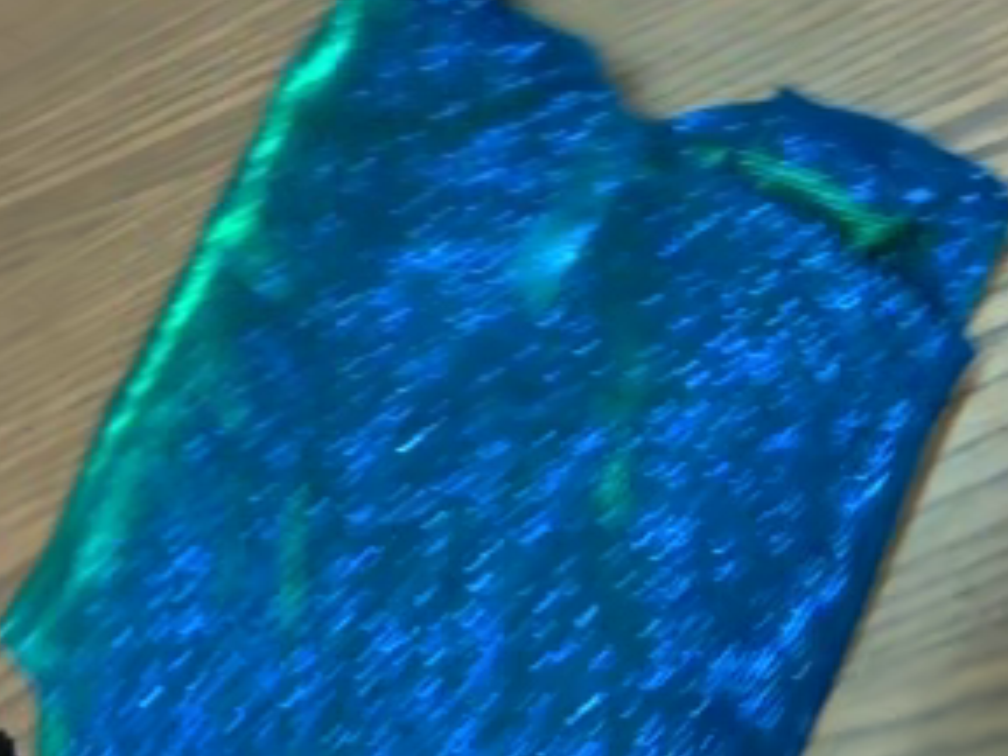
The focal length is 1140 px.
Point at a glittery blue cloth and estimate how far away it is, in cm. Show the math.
Position in the image: (432, 617)
Endpoints: (157, 326), (846, 645)
Size in the image = sqrt((846 - 157)**2 + (645 - 326)**2) = 759 px
Physical size ~ 20.5 cm
Distance from the camera = focal length * physical size / size in the image = 1140 * 20.5 / 759 = 30.8 cm
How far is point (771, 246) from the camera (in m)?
0.27
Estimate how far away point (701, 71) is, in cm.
29.5
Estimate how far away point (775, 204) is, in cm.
27.1
